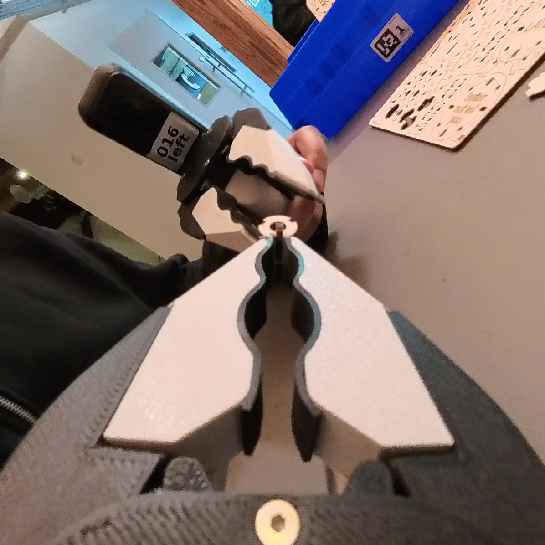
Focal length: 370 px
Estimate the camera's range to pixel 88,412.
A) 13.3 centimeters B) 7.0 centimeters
B)
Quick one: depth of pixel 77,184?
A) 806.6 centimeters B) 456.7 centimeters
B)
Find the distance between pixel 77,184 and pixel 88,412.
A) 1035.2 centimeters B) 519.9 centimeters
B)
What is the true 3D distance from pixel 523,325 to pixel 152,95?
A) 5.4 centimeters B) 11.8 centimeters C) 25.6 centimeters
C)
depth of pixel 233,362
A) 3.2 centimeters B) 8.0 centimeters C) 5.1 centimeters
B)
